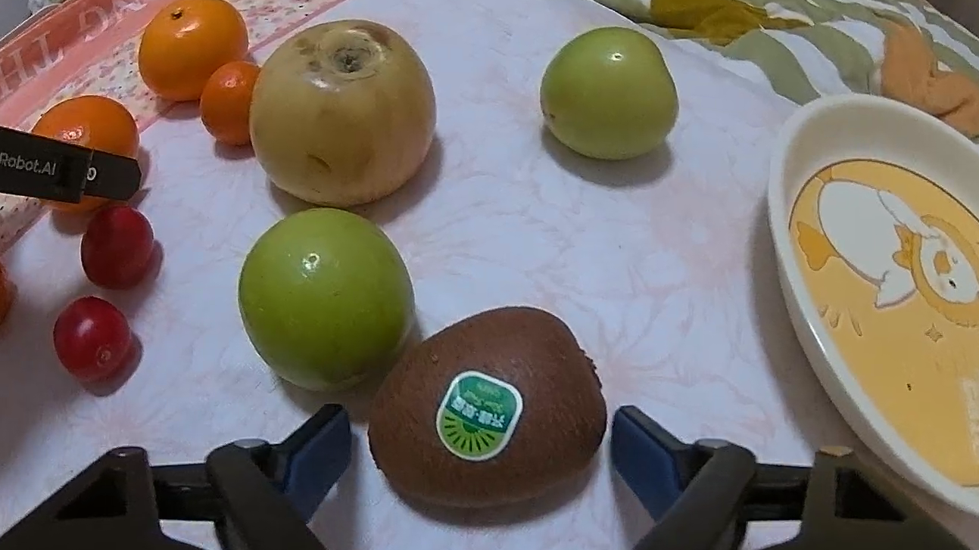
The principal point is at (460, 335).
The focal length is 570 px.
In the camera's frame, with x forward, y left, z up, what is the (x, y, z) position of the yellow pear in m?
(0.177, 0.045, 0.058)
Report the vector from the camera to the brown kiwi as three numbers in m, with axes x forward, y left, z up.
(0.131, -0.002, -0.029)
